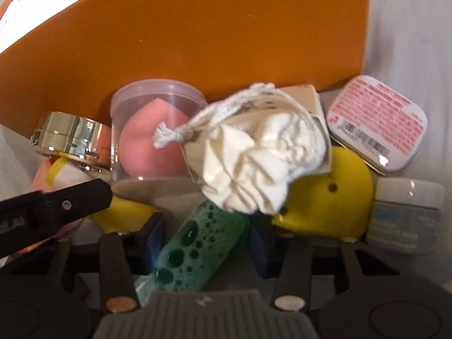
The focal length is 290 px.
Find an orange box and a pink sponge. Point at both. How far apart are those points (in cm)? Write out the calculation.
Orange box: at (271, 4), depth ≈ 11.5 cm
Pink sponge: at (139, 158), depth ≈ 15.8 cm
Gap across the image ≈ 9.7 cm
Depth gap = 15.8 − 11.5 = 4.3 cm
Total distance = √(gap across the image² + depth gap²) = √(9.7² + 4.3²) = 10.6 cm
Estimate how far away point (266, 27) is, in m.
0.129
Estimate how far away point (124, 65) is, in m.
0.155
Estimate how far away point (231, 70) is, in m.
0.162
